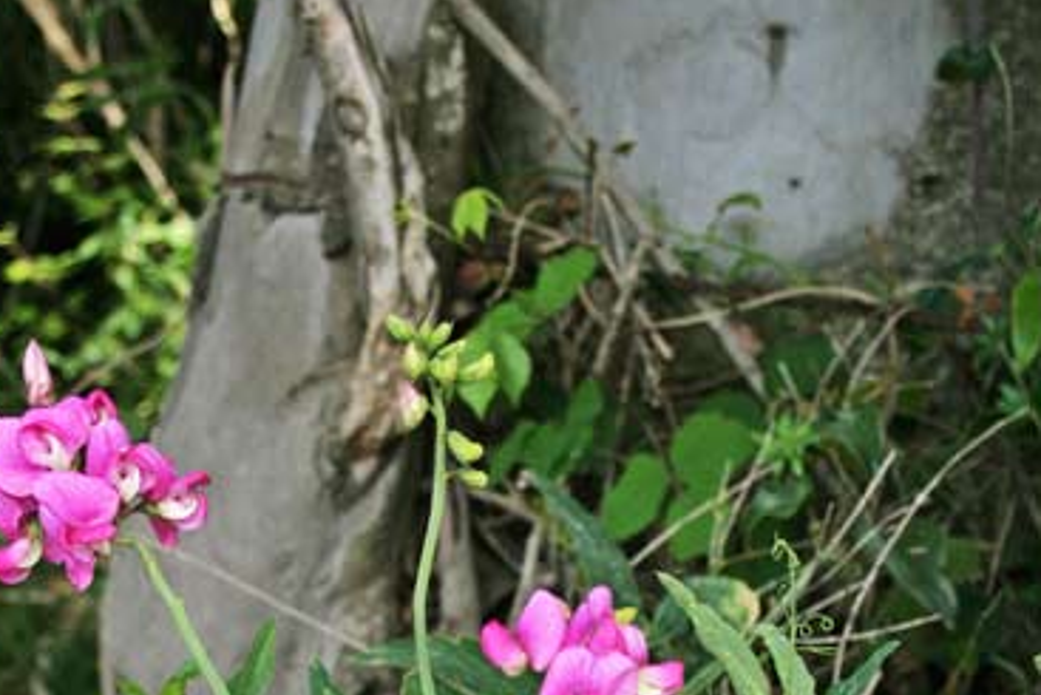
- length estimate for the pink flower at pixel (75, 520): 2.9 cm
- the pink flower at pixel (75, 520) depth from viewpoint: 78.2 cm
